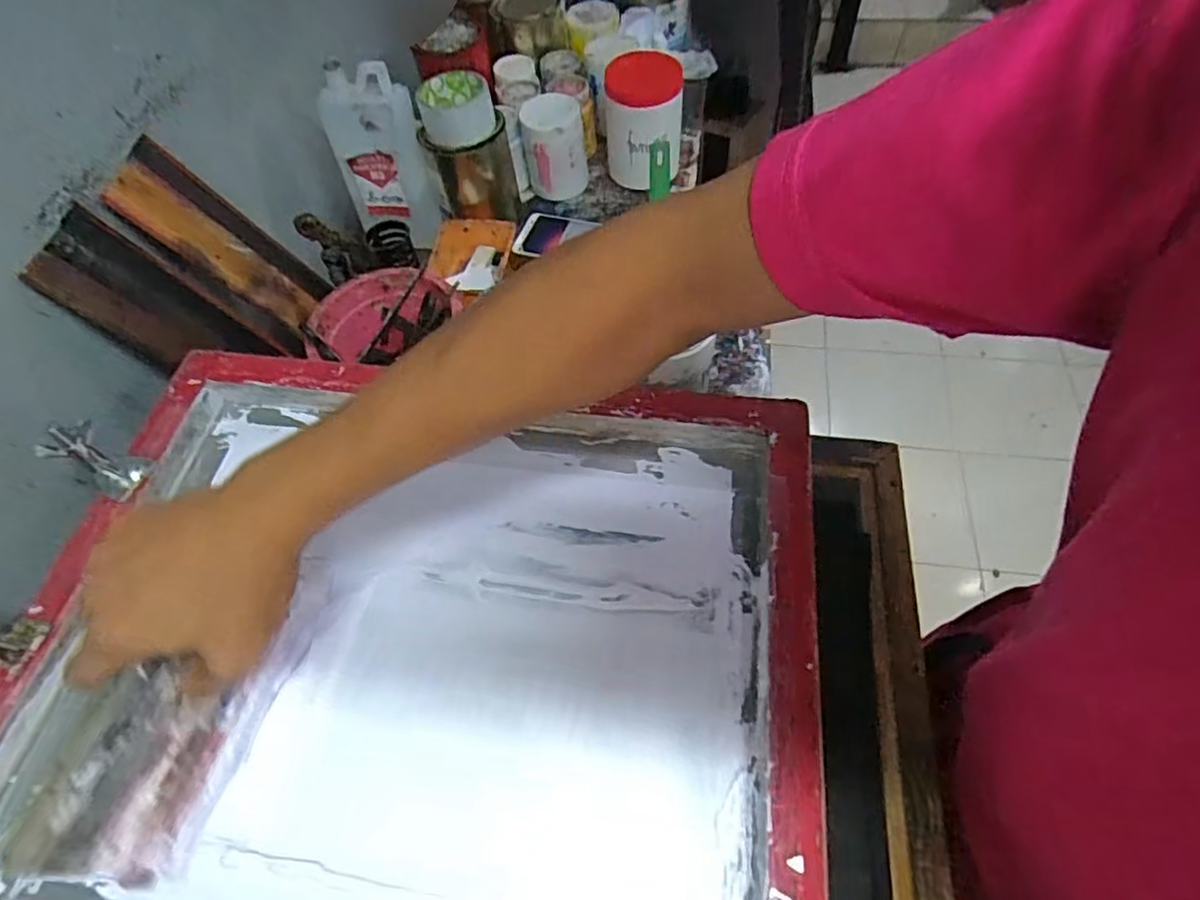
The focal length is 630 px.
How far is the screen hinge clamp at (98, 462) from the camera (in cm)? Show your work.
Endpoints: (47, 430), (142, 483)
Physical size ≈ 7.9 cm
Size in pixels = sqrt((142 - 47)^2 + (483 - 430)^2) = 109 px
Distance = focal length * physical size / size in pixels = 630 * 7.9 / 109 = 45.7 cm
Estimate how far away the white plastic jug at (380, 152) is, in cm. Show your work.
Endpoints: (366, 60), (418, 246)
Physical size ≈ 24.3 cm
Size in pixels = sqrt((418 - 366)^2 + (246 - 60)^2) = 193 px
Distance = focal length * physical size / size in pixels = 630 * 24.3 / 193 = 79.3 cm
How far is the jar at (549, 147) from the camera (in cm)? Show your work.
Endpoints: (545, 93), (563, 201)
Physical size ≈ 15.4 cm
Size in pixels = sqrt((563 - 545)^2 + (201 - 93)^2) = 109 px
Distance = focal length * physical size / size in pixels = 630 * 15.4 / 109 = 89.0 cm
